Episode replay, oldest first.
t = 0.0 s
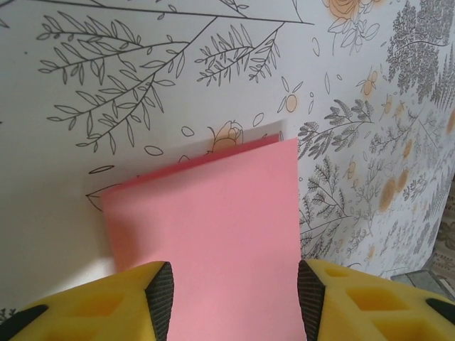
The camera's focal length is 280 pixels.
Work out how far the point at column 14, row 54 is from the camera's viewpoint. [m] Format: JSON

{"estimate_m": 0.069}

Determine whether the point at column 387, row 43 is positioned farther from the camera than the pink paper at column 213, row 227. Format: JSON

{"estimate": true}

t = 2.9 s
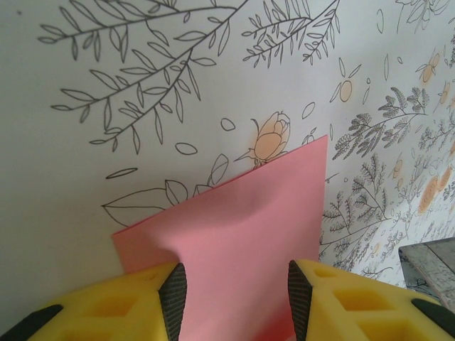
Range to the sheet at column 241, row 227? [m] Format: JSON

{"estimate_m": 0.106}

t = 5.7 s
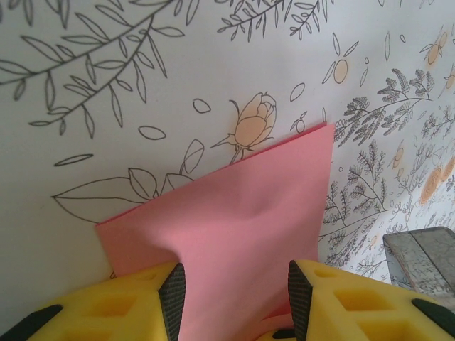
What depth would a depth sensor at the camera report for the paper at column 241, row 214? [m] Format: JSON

{"estimate_m": 0.102}

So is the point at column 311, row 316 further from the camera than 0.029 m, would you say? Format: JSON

{"estimate": true}

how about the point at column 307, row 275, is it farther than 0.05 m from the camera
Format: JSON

{"estimate": true}

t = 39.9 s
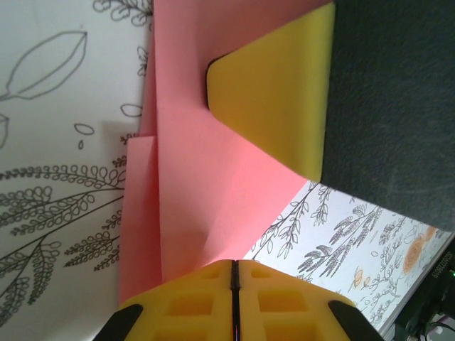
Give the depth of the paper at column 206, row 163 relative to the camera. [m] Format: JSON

{"estimate_m": 0.091}

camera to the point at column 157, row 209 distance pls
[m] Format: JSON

{"estimate_m": 0.085}

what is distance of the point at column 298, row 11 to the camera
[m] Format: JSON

{"estimate_m": 0.099}

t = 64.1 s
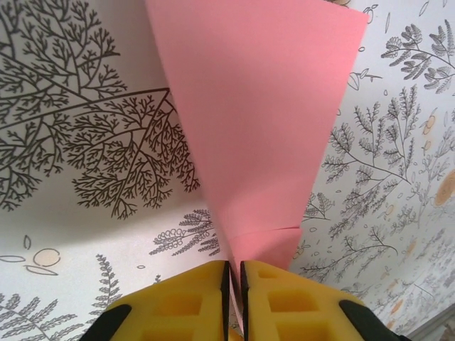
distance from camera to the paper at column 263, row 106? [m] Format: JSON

{"estimate_m": 0.109}

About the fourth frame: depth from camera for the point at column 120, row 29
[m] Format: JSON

{"estimate_m": 0.067}

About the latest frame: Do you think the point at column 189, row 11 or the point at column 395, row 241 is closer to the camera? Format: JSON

{"estimate": "point at column 189, row 11"}

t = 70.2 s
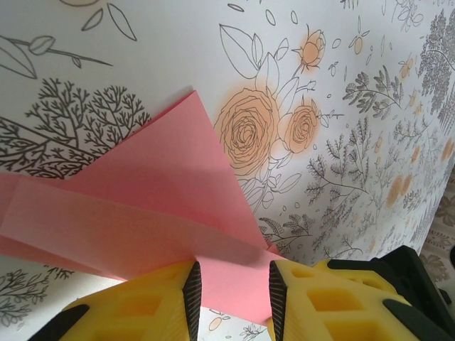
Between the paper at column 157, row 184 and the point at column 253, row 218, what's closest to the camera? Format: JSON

{"estimate": "paper at column 157, row 184"}

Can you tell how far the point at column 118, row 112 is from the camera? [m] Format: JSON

{"estimate_m": 0.082}

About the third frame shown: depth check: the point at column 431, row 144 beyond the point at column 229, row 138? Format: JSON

{"estimate": true}

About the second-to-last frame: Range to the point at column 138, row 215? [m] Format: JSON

{"estimate_m": 0.101}

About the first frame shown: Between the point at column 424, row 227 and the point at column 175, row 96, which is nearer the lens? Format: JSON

{"estimate": "point at column 175, row 96"}

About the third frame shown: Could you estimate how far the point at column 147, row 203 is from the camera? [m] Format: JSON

{"estimate_m": 0.077}

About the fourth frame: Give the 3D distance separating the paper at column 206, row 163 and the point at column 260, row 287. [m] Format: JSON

{"estimate_m": 0.041}

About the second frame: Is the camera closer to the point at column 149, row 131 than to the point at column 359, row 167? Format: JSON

{"estimate": true}

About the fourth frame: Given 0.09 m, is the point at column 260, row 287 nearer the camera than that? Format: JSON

{"estimate": true}

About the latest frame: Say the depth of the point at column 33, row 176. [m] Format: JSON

{"estimate_m": 0.072}

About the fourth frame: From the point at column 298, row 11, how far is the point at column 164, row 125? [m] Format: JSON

{"estimate_m": 0.065}

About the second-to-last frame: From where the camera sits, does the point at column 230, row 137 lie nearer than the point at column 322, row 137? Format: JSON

{"estimate": true}

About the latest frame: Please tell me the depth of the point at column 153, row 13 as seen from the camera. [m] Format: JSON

{"estimate_m": 0.080}

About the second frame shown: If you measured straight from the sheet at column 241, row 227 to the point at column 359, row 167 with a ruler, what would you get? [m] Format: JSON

{"estimate_m": 0.085}

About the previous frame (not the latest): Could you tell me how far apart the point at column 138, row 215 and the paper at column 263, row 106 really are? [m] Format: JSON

{"estimate_m": 0.063}

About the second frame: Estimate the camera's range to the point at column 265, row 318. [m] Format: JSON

{"estimate_m": 0.141}

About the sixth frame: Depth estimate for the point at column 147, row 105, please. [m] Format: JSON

{"estimate_m": 0.087}

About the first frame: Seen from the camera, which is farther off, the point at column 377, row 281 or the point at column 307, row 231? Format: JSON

{"estimate": "point at column 307, row 231"}

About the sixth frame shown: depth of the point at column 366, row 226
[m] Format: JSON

{"estimate_m": 0.278}

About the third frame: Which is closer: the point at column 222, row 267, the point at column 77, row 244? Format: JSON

{"estimate": "point at column 77, row 244"}

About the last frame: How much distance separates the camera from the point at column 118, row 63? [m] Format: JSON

{"estimate_m": 0.078}

